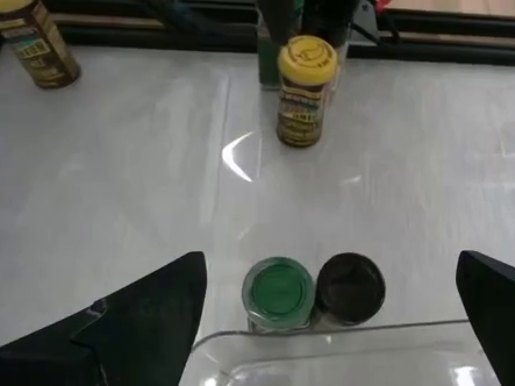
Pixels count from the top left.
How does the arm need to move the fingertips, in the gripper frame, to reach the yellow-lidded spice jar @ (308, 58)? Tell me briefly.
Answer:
Move the gripper 0.8 cm to the left, 6.2 cm up and 24.2 cm forward.
